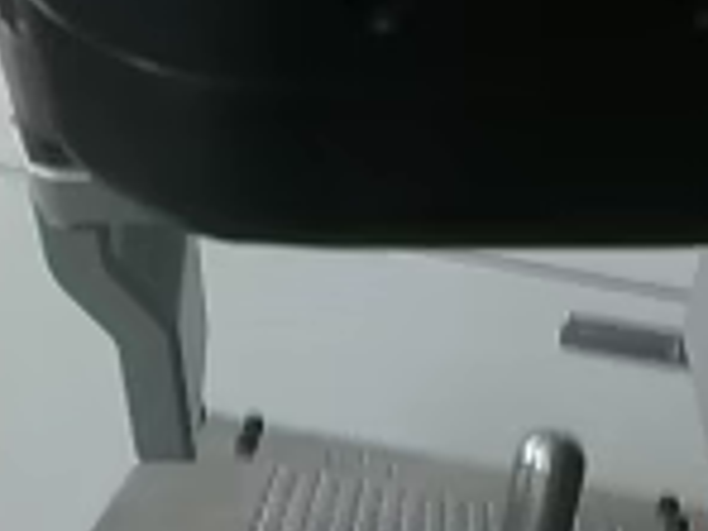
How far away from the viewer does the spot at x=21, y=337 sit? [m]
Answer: 1.233 metres
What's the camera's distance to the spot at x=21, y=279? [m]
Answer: 1.223 metres
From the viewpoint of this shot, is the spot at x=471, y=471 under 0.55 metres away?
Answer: no
